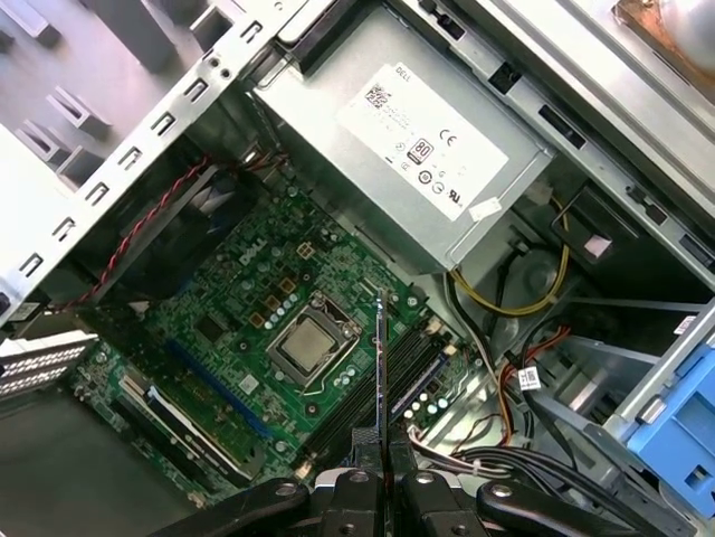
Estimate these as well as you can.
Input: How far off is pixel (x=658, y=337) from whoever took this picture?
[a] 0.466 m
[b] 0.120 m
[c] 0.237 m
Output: [c] 0.237 m
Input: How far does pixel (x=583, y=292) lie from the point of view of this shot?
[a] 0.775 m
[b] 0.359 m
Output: [b] 0.359 m
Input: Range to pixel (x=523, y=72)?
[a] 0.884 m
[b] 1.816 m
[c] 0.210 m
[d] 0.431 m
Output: [c] 0.210 m
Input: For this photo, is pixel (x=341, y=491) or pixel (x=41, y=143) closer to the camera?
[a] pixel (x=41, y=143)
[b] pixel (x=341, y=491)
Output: [b] pixel (x=341, y=491)
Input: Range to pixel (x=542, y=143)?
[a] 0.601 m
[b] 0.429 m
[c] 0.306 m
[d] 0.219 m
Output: [d] 0.219 m
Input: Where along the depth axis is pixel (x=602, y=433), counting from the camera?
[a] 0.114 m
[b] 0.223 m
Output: [b] 0.223 m
